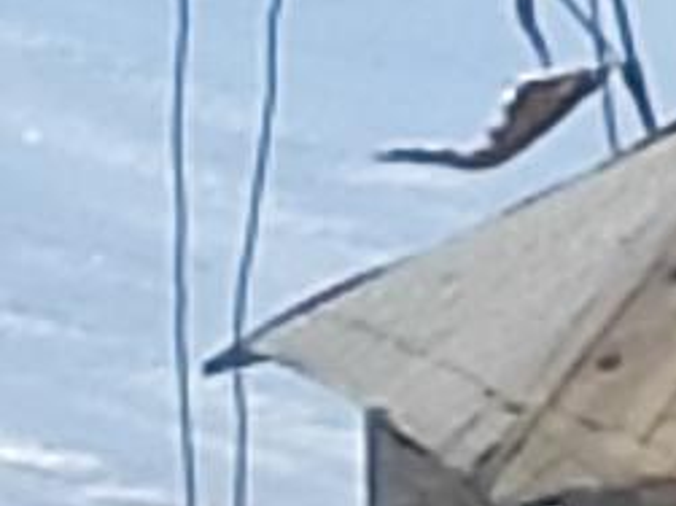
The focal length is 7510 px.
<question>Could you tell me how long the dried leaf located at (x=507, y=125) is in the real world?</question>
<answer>0.2 feet</answer>
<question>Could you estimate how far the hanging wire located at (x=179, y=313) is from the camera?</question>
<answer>6.3 feet</answer>
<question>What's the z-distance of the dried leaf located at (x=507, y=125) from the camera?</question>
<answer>5.4 feet</answer>
